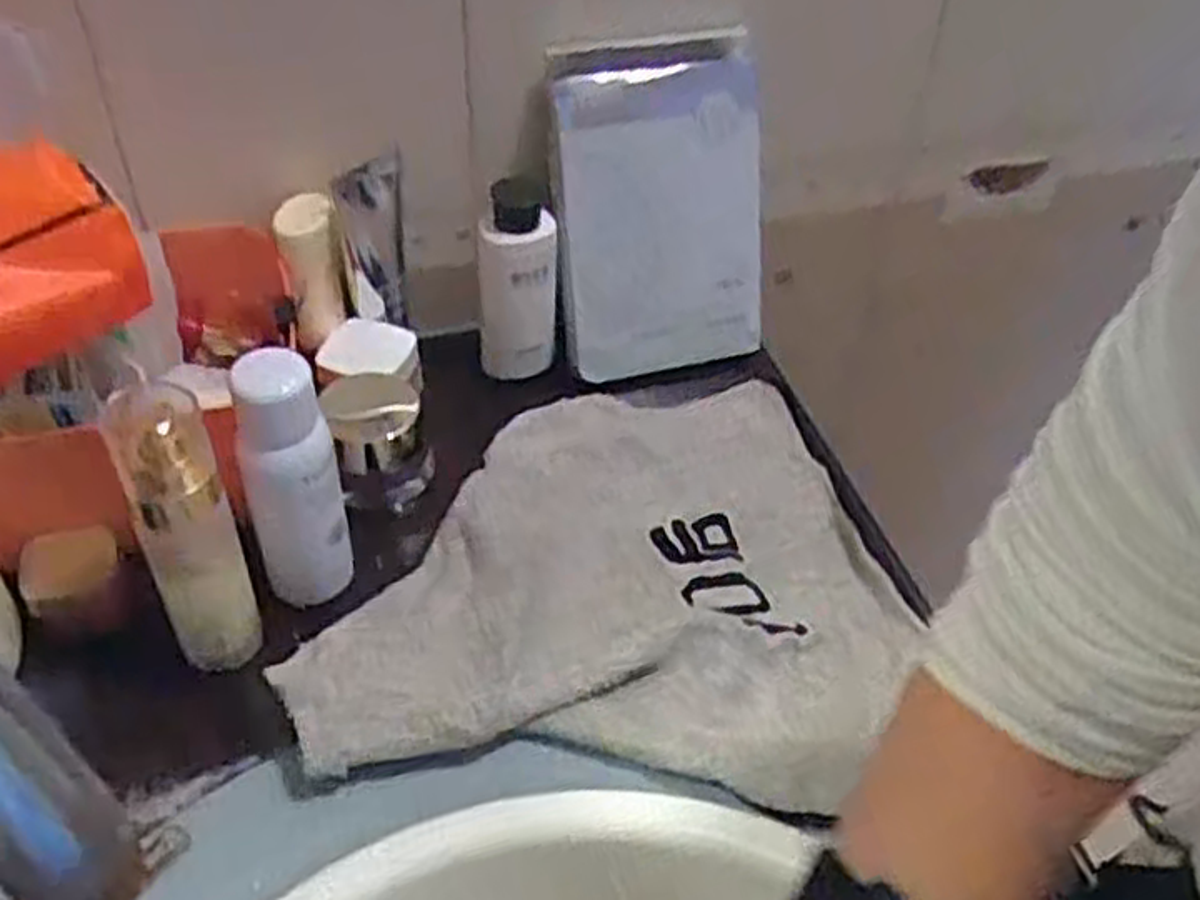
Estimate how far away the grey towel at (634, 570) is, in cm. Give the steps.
Edges: (264, 670), (891, 700)
Physical size ≈ 31.9 cm
Size in pixels = √((891 − 264)² + (700 − 670)²) = 628 px
Focal length ≈ 1090 px
Depth = focal length × physical size ÷ size in pixels = 1090 × 31.9 ÷ 628 = 55.4 cm
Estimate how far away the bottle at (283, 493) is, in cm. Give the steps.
Edges: (266, 347), (317, 605)
Physical size ≈ 12.7 cm
Size in pixels = √((317 − 266)² + (605 − 347)²) = 263 px
Depth = focal length × physical size ÷ size in pixels = 1090 × 12.7 ÷ 263 = 52.6 cm
